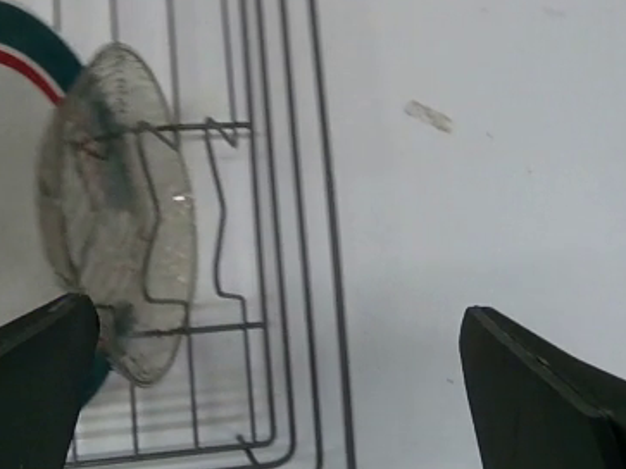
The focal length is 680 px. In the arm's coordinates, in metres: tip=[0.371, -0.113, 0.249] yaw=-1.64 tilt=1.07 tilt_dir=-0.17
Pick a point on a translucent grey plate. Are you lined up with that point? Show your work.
Translucent grey plate: at (116, 199)
Where the gripper would land if lowered vertically: (213, 343)
Offset right in the image ≈ -0.053 m
Offset up in the image ≈ 0.072 m
Image right, in the arm's axes = (cos(yaw), sin(yaw)) = (cos(-1.64), sin(-1.64)) = (-0.069, -0.998)
Image up, in the arm's axes = (-sin(yaw), cos(yaw)) = (0.998, -0.069)
Move = offset right × image right + offset up × image up = -0.053 × (-0.069, -0.998) + 0.072 × (0.998, -0.069) = (0.076, 0.048) m
New position = tip + move = (0.371, -0.113) + (0.076, 0.048) = (0.447, -0.065) m
Length of the move = √(0.076² + 0.048²) = 0.090 m
Lined up (within 0.02 m)? 0.090 ≥ 0.02, so no
